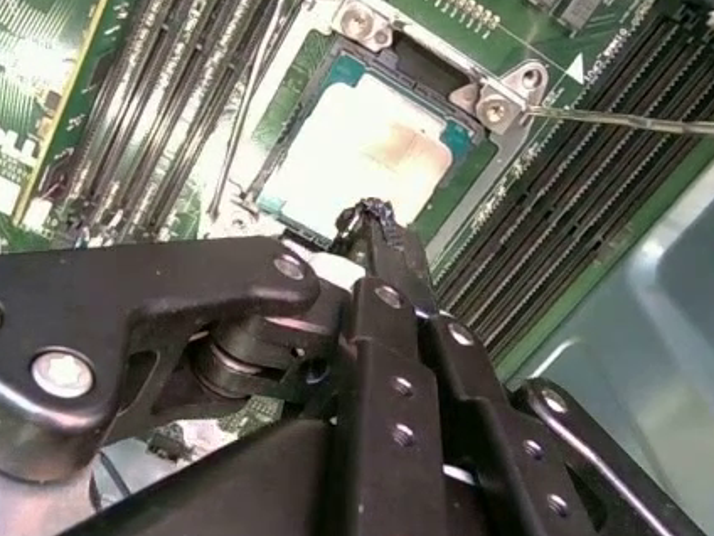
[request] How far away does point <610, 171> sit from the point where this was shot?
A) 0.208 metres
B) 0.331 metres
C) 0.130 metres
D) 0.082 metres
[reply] A) 0.208 metres
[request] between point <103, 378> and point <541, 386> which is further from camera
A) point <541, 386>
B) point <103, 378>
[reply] A) point <541, 386>
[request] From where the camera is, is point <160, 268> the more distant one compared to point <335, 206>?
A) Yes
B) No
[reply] B) No
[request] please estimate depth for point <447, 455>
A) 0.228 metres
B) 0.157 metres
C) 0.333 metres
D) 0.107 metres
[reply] D) 0.107 metres
